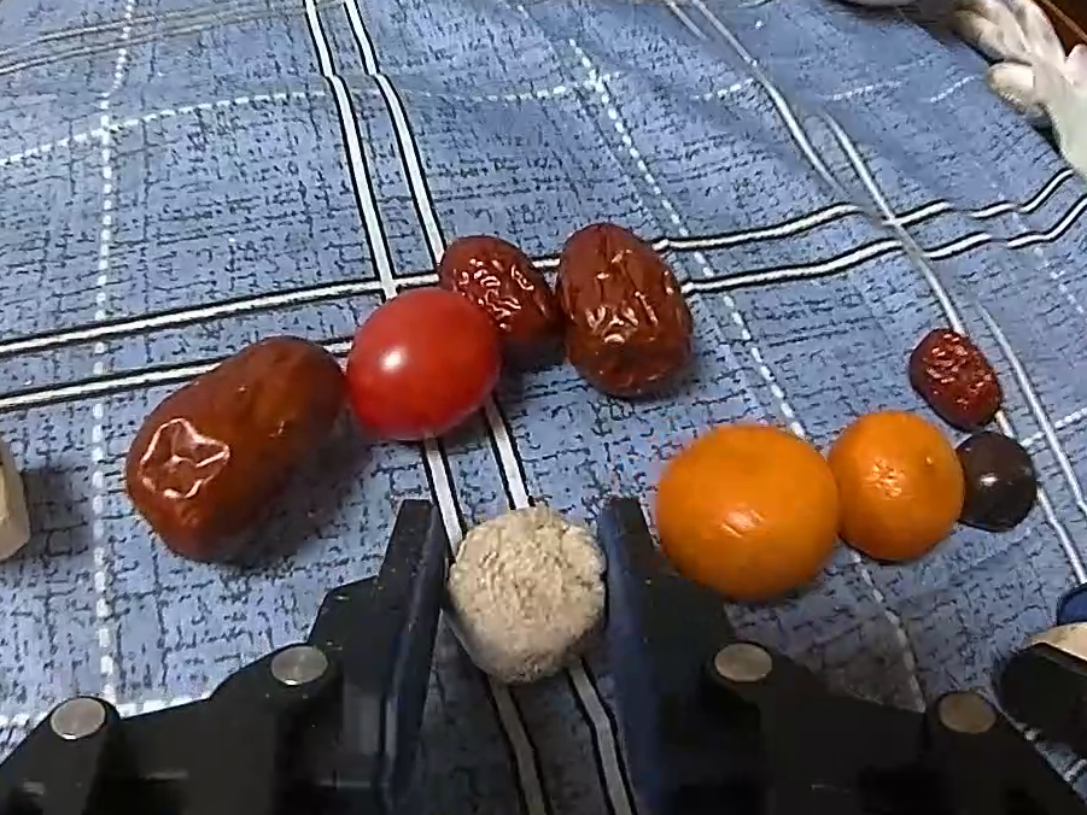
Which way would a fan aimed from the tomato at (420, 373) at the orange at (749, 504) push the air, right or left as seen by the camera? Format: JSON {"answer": "right"}
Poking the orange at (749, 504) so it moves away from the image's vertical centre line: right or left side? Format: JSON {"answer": "left"}
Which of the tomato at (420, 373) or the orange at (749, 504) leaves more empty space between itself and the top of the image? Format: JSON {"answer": "the orange"}
